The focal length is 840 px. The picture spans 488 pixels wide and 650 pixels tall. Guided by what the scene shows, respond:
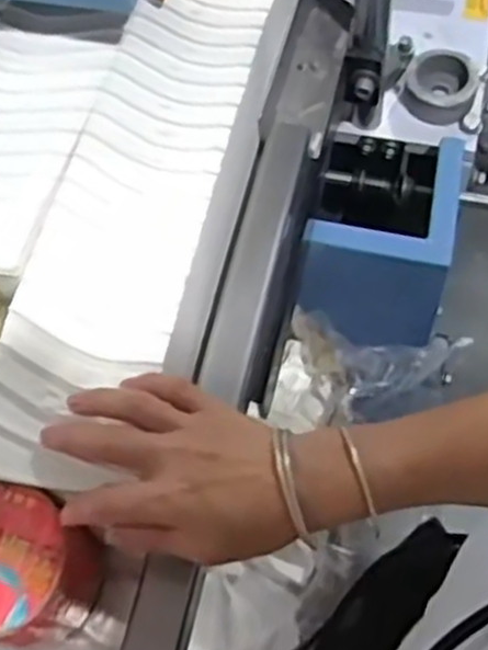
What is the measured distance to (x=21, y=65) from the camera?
64.8 cm

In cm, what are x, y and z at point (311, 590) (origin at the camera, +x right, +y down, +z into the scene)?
(6.0, 22.8, 77.5)

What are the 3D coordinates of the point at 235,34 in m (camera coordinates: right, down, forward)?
(-0.007, -0.232, 0.645)

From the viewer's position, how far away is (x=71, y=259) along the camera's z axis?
0.572m

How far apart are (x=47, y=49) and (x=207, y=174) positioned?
18.7cm

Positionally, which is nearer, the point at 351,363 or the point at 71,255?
the point at 71,255

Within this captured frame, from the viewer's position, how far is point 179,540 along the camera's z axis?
1.564ft

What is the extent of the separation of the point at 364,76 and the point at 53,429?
475 mm

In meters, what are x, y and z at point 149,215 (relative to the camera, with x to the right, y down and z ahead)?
(-0.066, -0.077, 0.580)

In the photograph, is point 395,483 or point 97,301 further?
point 97,301

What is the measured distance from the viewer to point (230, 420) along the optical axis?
1.613 feet

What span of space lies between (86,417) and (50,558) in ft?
0.272

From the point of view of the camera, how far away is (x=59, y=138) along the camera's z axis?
2.025 ft

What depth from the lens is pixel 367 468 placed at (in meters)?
0.462

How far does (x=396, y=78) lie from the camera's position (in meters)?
0.900

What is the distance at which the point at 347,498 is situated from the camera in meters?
0.459

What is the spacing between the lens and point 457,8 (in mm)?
956

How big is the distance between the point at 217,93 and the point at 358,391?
1.154 feet

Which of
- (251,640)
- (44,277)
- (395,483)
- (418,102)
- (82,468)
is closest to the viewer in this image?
(395,483)

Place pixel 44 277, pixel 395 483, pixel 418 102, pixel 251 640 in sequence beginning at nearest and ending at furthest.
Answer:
pixel 395 483 < pixel 44 277 < pixel 251 640 < pixel 418 102

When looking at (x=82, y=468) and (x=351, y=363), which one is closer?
(x=82, y=468)

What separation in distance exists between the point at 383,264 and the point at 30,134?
1.194 ft
